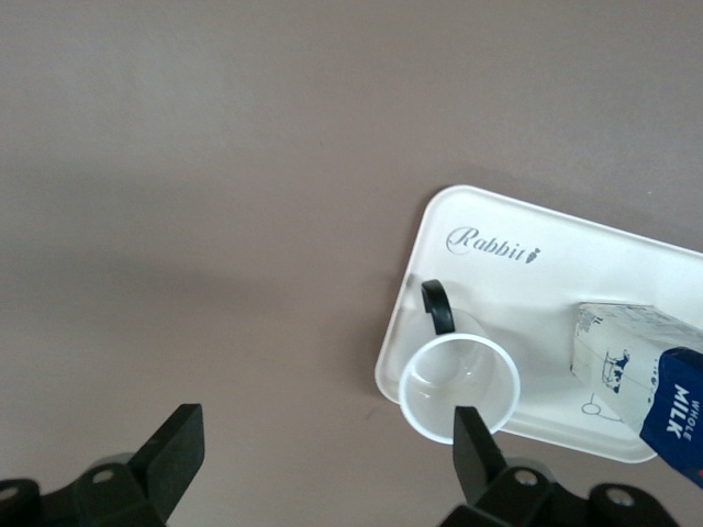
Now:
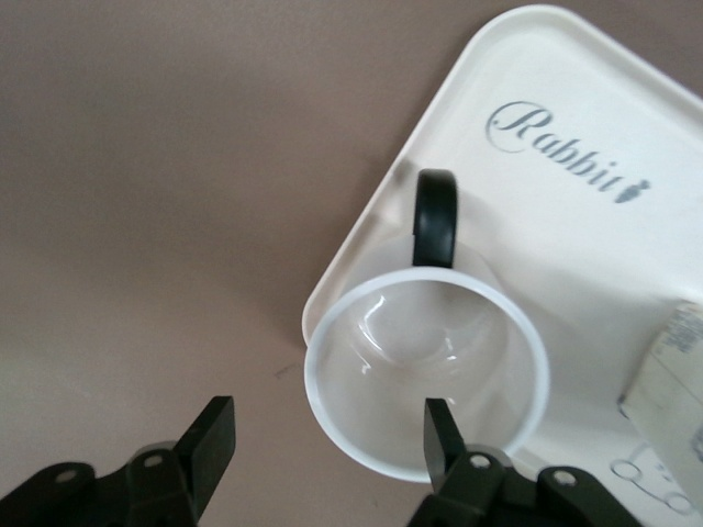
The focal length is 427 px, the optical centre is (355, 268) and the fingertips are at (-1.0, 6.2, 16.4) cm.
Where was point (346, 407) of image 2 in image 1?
[425, 419]
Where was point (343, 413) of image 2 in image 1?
[426, 423]
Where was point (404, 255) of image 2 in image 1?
[429, 330]
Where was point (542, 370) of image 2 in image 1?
[514, 372]
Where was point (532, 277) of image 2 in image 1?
[497, 314]
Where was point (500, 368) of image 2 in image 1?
[495, 372]
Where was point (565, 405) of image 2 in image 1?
[541, 381]
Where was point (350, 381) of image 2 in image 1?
[421, 405]
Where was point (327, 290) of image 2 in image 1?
[386, 357]
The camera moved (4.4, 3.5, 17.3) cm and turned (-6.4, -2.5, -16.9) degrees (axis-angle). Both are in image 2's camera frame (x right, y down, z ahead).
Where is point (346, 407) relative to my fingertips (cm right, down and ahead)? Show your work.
Same point in image 1: (425, 419)
Lens distortion: small
With the camera's turn undone = (425, 419) rotated by (6.4, 2.5, 16.9) degrees = (402, 384)
Disparity in x = 402 - 346 = 56 px
Pixels from centre = 402 - 355 = 47 px
Depth = (focal length * move right - pixels from centre * move ahead) / disparity = (427 * 4.4 - 47 * 17.3) / 56 = (1878.8 - 813.1) / 56 = 1065.7 / 56 = 19.0 cm
Right of the camera = (x - centre x) * depth / focal length = (346 - 355) * 19.0 / 427 = -0.4 cm
Down from the camera = (y - centre y) * depth / focal length = (407 - 268) * 19.0 / 427 = 6.2 cm
From the fingertips = (right, down, depth) - fingertips = (-0.4, 6.2, 19.0) - (-1.0, 6.2, 16.4) = (0.6, 0.0, 2.6) cm
Between the fingers? no
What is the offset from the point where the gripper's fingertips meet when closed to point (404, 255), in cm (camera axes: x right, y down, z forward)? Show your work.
Same point in image 1: (429, 330)
Lens distortion: small
With the camera's turn undone = (429, 330) rotated by (6.4, 2.5, 16.9) degrees = (433, 304)
Disparity in y = 304 - 255 = 49 px
Pixels from centre = 304 - 268 = 36 px
Depth = (focal length * move down - pixels from centre * move ahead) / disparity = (427 * 3.5 - 36 * 17.3) / 49 = (1494.5 - 622.8) / 49 = 871.7 / 49 = 17.8 cm
Right of the camera = (x - centre x) * depth / focal length = (404 - 355) * 17.8 / 427 = 2.0 cm
Down from the camera = (y - centre y) * depth / focal length = (255 - 268) * 17.8 / 427 = -0.5 cm
From the fingertips = (right, down, depth) - fingertips = (2.0, -0.5, 17.8) - (-1.0, 6.2, 16.4) = (3.0, -6.7, 1.4) cm
Between the fingers? no
